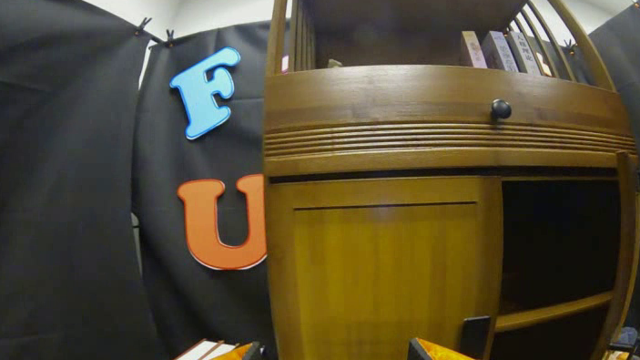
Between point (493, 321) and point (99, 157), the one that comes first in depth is point (493, 321).
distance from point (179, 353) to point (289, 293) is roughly 796 mm
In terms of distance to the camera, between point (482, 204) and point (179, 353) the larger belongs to point (179, 353).
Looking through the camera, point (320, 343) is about 295 mm away.
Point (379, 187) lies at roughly 299 mm from the camera.
